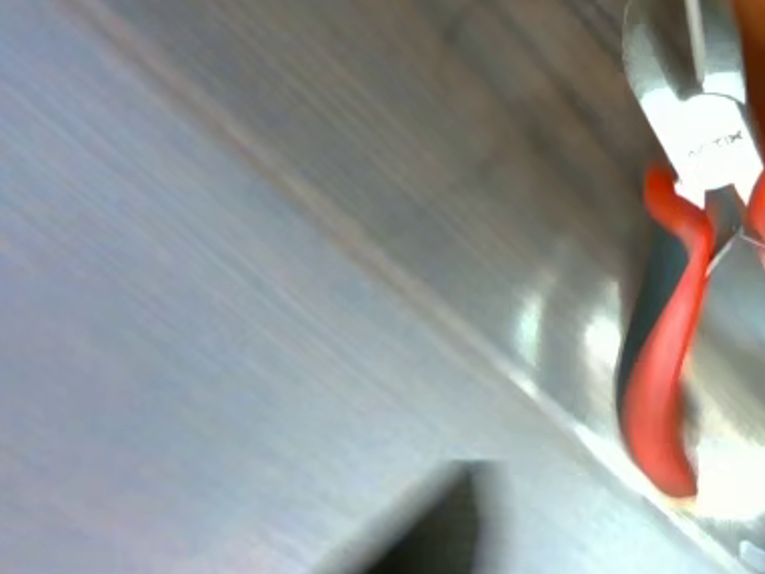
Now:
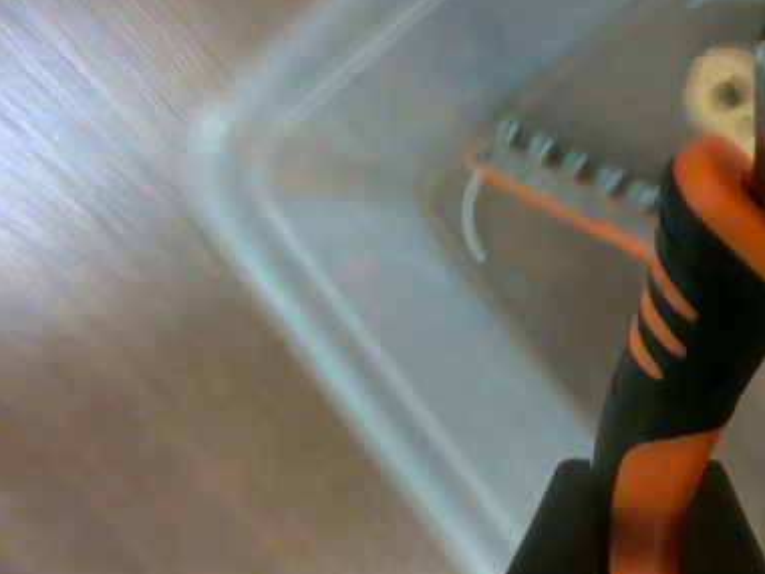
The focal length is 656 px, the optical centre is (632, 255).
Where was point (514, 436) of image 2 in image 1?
[127, 188]
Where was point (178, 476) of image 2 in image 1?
out of view
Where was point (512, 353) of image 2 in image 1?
[63, 36]
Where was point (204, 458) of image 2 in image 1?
out of view
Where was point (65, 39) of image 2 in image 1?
out of view
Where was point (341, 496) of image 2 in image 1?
out of view
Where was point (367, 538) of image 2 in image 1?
out of view
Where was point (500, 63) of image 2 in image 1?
out of view
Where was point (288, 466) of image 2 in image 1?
out of view
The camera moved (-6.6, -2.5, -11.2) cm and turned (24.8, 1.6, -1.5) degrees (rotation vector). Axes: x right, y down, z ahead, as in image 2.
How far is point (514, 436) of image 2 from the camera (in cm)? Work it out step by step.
In image 1: (127, 188)
Lens distortion: small
Without the rotation = (127, 188) rotated by (-24.8, -1.6, 1.5) degrees = (70, 467)
Parallax in x = 70 - 514 = -444 px
Pixels from centre = 70 - 632 = -562 px
Depth = (focal length · move right - pixels from centre · move ahead) / parallax = (656 · (-6.6) - (-562) · (-11.2)) / (-444) = (-4329.6 - 6294.4) / (-444) = -10624 / (-444) = 23.9 cm
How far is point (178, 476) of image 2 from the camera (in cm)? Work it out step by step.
In image 1: out of view, so can't triangulate
Depth by eye ≈ 24.0 cm
